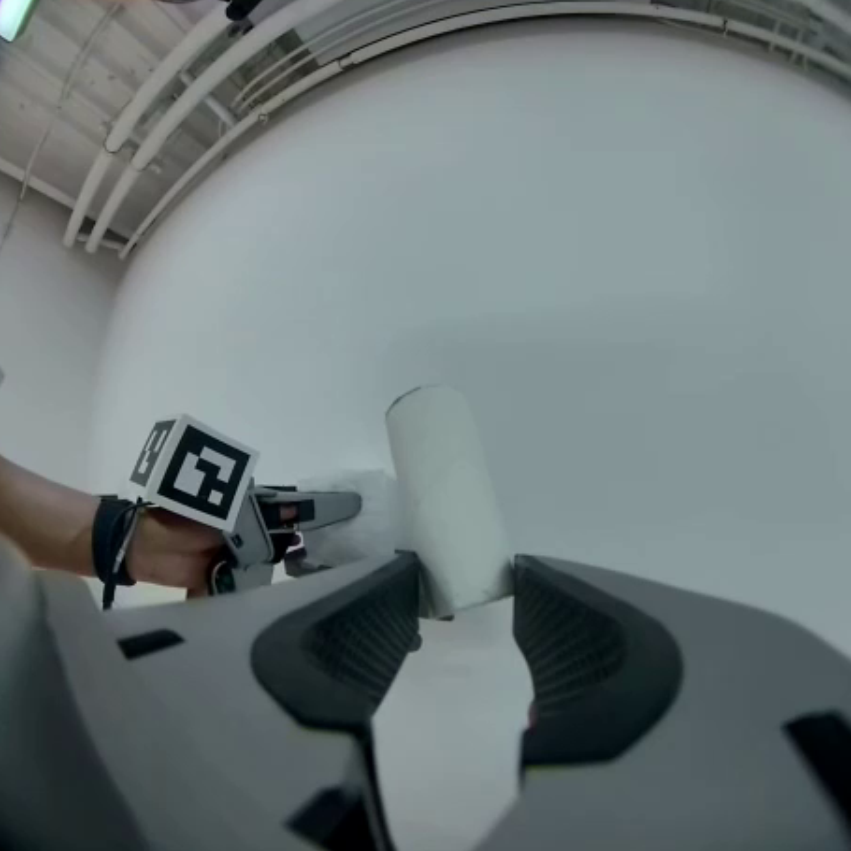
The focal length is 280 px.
How long is the core in actual size (inches)? Round it. Say it as you would aloud. four inches
Camera distance of the core (inches)? Round it. Say it as you would aloud. four inches
Would a 1 inch slot accommodate the core widthwise? (Y/N) N
